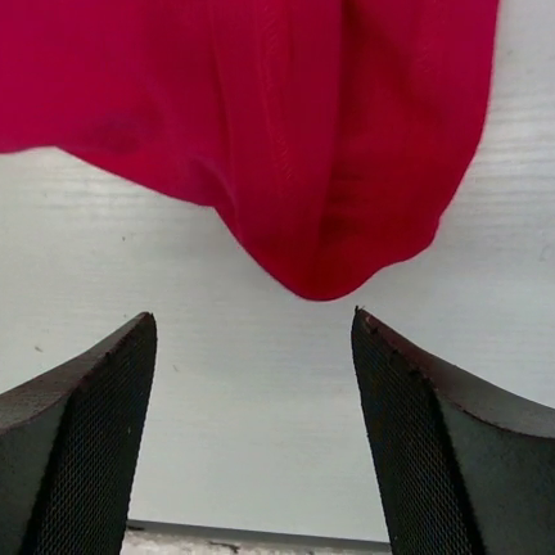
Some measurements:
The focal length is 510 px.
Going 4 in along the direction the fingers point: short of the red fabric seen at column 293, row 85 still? No.
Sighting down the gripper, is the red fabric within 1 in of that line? No.
